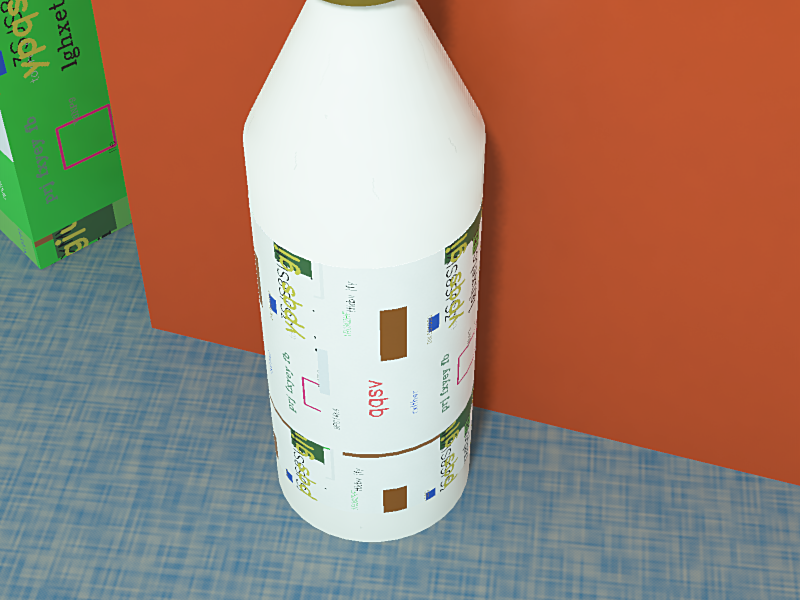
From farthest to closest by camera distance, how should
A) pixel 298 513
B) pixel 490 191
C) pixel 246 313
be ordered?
pixel 246 313
pixel 298 513
pixel 490 191

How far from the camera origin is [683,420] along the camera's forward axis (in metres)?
0.451

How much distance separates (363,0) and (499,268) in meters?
0.133

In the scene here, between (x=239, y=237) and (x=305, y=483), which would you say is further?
(x=239, y=237)

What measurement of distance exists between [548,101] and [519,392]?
0.398 feet

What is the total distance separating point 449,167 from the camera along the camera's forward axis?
347 millimetres

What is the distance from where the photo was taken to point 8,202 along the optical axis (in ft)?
1.706

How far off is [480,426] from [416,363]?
3.73 inches

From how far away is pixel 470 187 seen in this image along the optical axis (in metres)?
0.357

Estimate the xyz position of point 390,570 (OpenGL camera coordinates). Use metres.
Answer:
(-0.003, -0.085, -0.431)

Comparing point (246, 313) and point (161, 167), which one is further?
point (246, 313)

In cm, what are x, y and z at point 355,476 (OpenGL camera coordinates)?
(-1.3, -5.3, -41.6)

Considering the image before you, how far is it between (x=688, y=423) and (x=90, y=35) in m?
0.246

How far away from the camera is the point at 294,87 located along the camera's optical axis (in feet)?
1.112

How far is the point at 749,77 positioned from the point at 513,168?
0.248ft

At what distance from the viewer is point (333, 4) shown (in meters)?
0.324

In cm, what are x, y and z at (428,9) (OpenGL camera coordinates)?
(0.8, 7.9, -37.4)

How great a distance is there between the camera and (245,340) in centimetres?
49.5

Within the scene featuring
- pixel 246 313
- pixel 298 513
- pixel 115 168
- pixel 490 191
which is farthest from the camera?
pixel 115 168

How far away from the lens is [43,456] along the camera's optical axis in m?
0.464

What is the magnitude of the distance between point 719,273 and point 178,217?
0.588ft

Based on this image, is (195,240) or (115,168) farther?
(115,168)

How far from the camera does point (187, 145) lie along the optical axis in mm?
438
